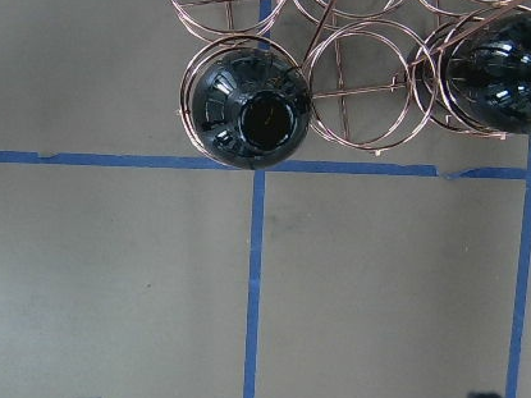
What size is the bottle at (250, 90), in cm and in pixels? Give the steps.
Real span ≈ 7.1 cm
Edge pixels: (250, 47), (250, 168)
Span in the image = 168 − 47 = 121 px
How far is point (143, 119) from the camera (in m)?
0.50
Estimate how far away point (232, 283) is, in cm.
51.7
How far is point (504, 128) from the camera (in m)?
0.36
